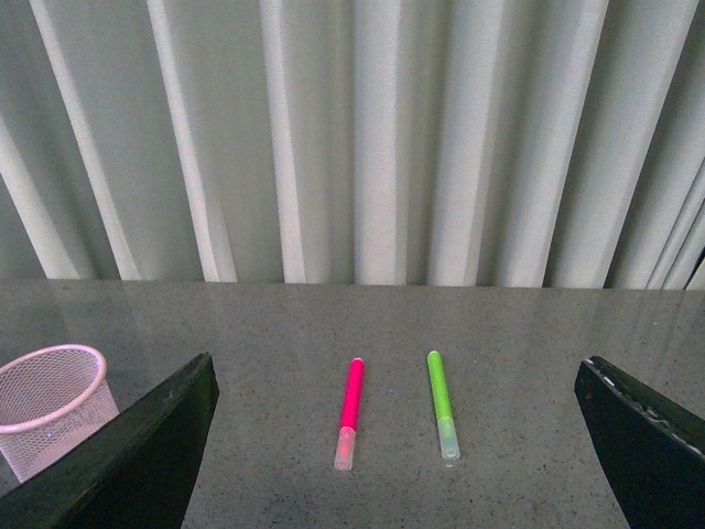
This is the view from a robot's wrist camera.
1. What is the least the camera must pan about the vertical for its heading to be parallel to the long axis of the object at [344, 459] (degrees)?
7°
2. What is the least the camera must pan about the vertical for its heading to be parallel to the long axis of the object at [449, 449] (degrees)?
2°
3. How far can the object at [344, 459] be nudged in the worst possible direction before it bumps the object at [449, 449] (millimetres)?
69 millimetres
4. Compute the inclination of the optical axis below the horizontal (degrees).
28°
